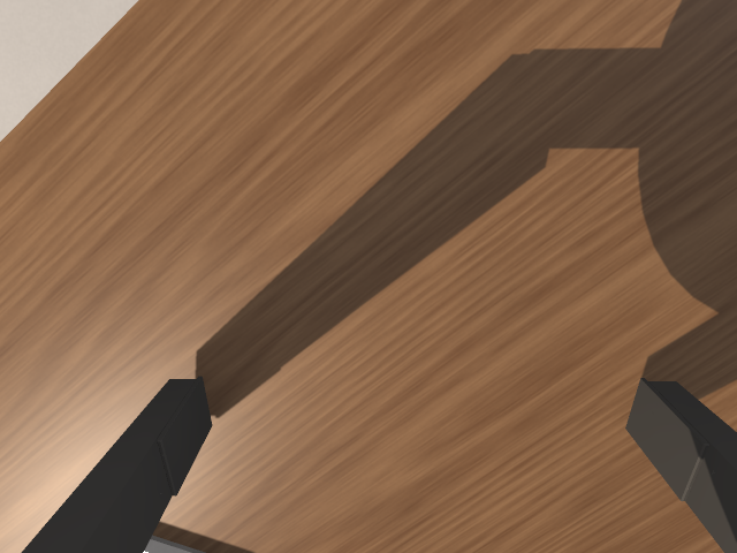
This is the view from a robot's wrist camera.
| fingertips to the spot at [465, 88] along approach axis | 0.016 m |
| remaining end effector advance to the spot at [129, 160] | 0.013 m |
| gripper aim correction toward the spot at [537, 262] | right by 0.027 m / up by 0.033 m |
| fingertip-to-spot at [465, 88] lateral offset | right by 0.008 m |
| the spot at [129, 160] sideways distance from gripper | left by 0.066 m |
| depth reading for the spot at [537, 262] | 0.095 m |
